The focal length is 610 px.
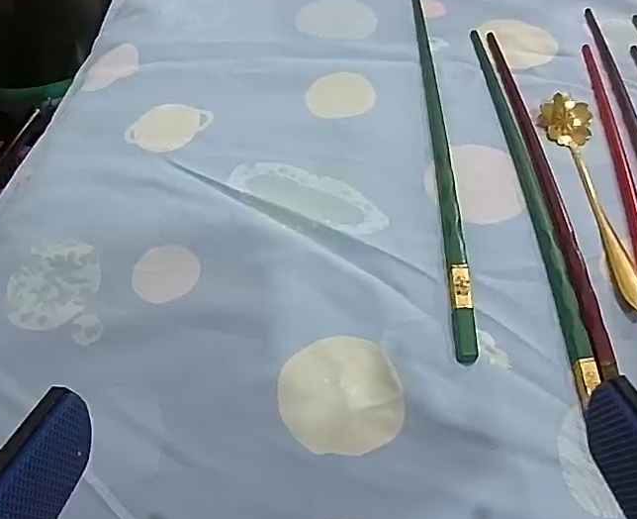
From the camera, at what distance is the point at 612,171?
26.2cm

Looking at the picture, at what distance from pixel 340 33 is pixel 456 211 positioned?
0.142 metres

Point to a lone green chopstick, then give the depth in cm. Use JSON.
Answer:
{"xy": [442, 179], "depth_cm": 26.6}

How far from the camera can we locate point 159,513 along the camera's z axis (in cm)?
19.6

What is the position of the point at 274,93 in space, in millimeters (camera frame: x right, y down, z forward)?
(-23, -86, 308)

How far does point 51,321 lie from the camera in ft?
0.799

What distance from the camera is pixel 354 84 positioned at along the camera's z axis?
12.06 inches

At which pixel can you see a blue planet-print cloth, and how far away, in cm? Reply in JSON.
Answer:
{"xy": [254, 120], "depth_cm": 29.8}

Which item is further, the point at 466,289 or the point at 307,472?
the point at 466,289

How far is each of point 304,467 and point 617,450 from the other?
0.126 meters

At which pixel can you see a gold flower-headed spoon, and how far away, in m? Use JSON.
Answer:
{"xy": [595, 199], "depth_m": 0.253}

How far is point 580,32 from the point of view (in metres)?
0.319

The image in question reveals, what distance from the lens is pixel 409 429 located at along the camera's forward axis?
20.7 cm

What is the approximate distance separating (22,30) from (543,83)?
0.555 m

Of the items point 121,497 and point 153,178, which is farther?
point 153,178

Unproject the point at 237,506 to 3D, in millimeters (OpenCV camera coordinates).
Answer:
(-28, 85, 197)

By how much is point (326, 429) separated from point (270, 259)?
76mm

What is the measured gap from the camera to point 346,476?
0.657 feet

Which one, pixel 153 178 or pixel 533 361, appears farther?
pixel 153 178

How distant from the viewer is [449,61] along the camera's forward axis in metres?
0.311
